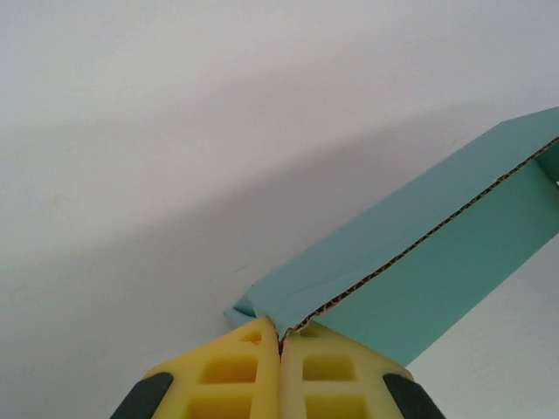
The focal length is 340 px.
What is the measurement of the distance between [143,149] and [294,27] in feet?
0.59

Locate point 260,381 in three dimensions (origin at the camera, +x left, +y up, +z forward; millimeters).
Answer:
(3, -31, 61)

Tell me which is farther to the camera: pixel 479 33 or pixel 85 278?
pixel 479 33

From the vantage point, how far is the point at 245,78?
0.28 meters

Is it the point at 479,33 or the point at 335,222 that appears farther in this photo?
the point at 479,33

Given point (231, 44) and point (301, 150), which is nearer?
point (301, 150)

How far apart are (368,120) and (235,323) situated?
18.9 cm

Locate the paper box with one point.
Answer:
[420,262]

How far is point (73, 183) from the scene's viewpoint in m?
0.23

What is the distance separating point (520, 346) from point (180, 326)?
22.0 centimetres

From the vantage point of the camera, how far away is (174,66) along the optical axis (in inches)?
10.85

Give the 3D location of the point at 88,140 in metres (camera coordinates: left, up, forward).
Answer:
(0.133, 0.049, 0.241)

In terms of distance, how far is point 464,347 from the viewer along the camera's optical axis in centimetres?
21.8

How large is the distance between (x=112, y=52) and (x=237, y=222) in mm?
176

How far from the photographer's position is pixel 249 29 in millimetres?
303

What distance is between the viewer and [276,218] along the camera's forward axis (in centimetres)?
23.6

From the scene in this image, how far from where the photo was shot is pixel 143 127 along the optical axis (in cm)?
25.0

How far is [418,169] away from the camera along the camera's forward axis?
0.27m
